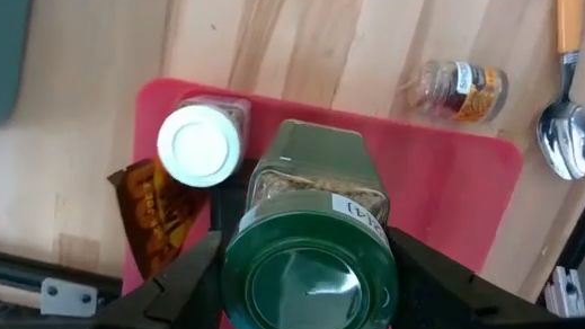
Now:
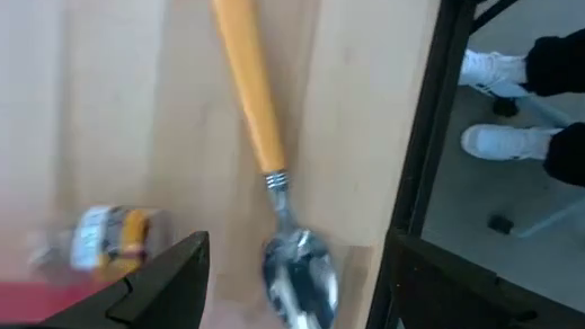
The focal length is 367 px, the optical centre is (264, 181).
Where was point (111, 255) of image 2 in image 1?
[478, 87]
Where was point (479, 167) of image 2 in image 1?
out of view
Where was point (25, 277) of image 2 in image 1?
[370, 113]
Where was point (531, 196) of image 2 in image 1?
out of view
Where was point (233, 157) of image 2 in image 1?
[537, 39]
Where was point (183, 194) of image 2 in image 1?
[493, 64]
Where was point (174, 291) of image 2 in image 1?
on the gripper
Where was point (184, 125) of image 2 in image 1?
[508, 12]
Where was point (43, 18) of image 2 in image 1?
out of view
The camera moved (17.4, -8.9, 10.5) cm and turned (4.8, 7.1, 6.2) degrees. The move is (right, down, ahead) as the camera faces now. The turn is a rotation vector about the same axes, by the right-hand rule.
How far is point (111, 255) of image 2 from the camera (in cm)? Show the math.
Match in image 1: (478, 87)
Lens distortion: small
Corrected for the turn = (478, 87) rotated by (-4.8, -7.1, -6.2) degrees = (409, 105)
Disparity in x = 409 - 111 = 298 px
Pixels from centre = 409 - 264 = 145 px
Depth = (focal length × move right - pixels from centre × move ahead) / disparity = (367 × 17.4 - 145 × 10.5) / 298 = (6385.8 - 1522.5) / 298 = 4863.3 / 298 = 16.3 cm
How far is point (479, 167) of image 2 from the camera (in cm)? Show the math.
Match in image 1: out of view, so can't triangulate
Depth ≈ 108.6 cm
